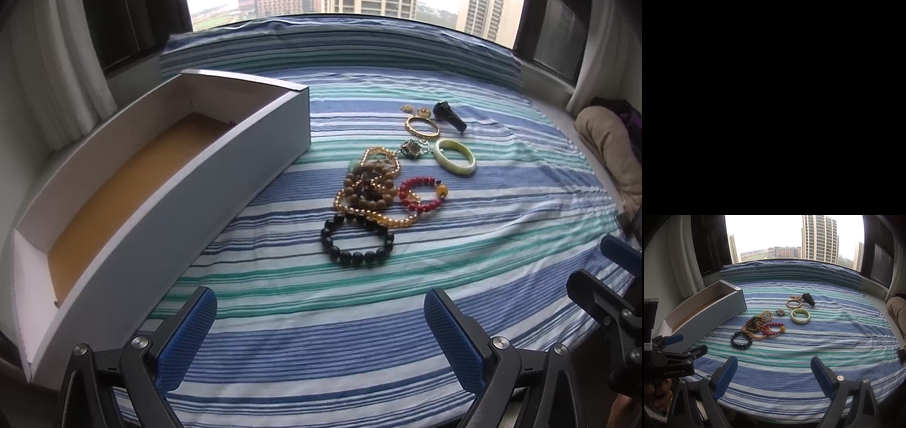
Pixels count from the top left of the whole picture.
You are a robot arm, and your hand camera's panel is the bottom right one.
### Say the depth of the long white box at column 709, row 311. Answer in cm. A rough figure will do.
31 centimeters

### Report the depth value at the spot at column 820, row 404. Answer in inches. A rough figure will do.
7 inches

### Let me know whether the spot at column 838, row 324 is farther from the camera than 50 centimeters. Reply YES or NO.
NO

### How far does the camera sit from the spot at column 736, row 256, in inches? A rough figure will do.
28 inches

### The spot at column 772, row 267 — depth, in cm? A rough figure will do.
62 centimeters

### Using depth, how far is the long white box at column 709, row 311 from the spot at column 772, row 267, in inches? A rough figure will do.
21 inches

